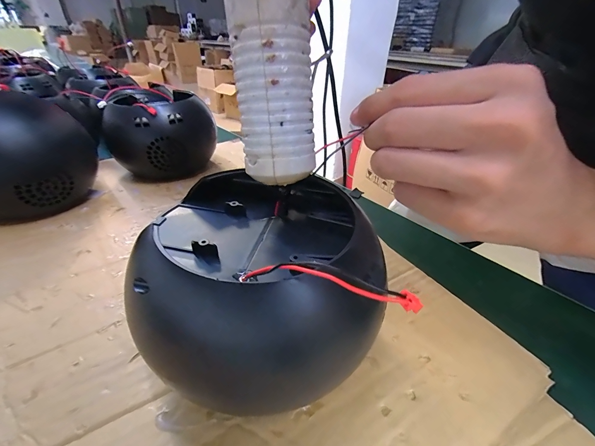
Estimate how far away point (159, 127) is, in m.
0.31
